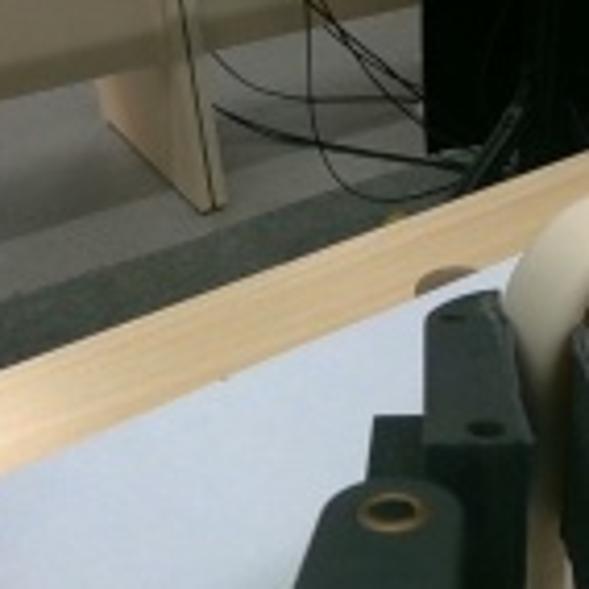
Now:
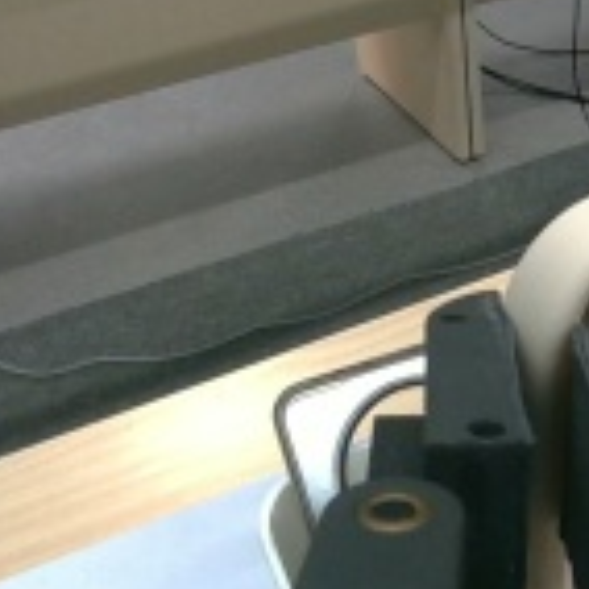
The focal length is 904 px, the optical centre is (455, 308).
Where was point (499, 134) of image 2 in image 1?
[244, 183]
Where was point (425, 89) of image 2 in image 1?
[163, 137]
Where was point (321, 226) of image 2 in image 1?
[45, 283]
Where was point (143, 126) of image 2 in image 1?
out of view
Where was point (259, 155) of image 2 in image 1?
out of view
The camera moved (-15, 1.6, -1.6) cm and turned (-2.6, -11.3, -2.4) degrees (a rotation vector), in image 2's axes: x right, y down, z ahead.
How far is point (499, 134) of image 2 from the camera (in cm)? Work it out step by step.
Match in image 1: (244, 183)
Lens distortion: small
Corrected for the turn = (244, 183) rotated by (2.6, 11.3, 2.4) degrees = (431, 140)
Disparity in x = 431 - 499 = -68 px
Pixels from centre = 431 - 455 = -24 px
Depth = (focal length * move right - pixels from centre * move ahead) / disparity = (904 * (-15) - (-24) * (-1.6)) / (-68) = (-13560 - 38.4) / (-68) = -13598.4 / (-68) = 200.0 cm
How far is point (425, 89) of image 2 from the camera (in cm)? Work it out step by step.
Match in image 1: (163, 137)
Lens distortion: small
Corrected for the turn = (163, 137) rotated by (2.6, 11.3, 2.4) degrees = (356, 94)
Disparity in x = 356 - 425 = -69 px
Pixels from centre = 356 - 455 = -99 px
Depth = (focal length * move right - pixels from centre * move ahead) / disparity = (904 * (-15) - (-99) * (-1.6)) / (-69) = (-13560 - 158.4) / (-69) = -13718.4 / (-69) = 198.8 cm
